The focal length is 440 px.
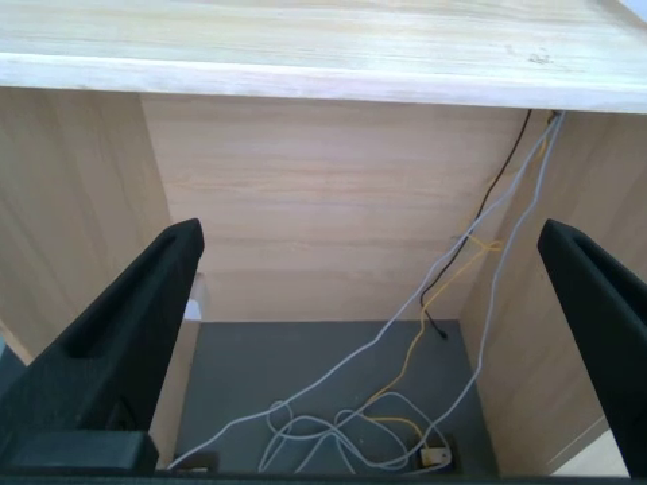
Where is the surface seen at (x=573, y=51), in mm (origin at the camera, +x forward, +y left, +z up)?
(273, -158, 121)

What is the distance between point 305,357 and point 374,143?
58.8 cm

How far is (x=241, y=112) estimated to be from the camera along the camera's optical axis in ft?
2.46

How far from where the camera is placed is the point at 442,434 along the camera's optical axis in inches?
40.07

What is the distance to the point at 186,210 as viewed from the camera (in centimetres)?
89.4

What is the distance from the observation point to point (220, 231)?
94.4 centimetres

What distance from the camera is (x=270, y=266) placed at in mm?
1037

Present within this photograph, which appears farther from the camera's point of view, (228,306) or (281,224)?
(228,306)

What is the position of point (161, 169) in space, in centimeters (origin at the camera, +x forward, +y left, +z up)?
(81.8, 29.6, 13.3)

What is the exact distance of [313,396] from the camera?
106.0cm

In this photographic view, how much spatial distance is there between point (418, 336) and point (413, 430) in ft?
0.81

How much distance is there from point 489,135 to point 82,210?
678 mm

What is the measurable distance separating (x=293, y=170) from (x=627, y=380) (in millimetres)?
780

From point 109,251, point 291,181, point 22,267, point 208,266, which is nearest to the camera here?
point 22,267

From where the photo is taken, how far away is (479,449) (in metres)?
1.00

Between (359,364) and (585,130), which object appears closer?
(585,130)

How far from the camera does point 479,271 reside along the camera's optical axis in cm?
107.2

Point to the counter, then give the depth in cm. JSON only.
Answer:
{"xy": [248, 49], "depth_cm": 24.3}
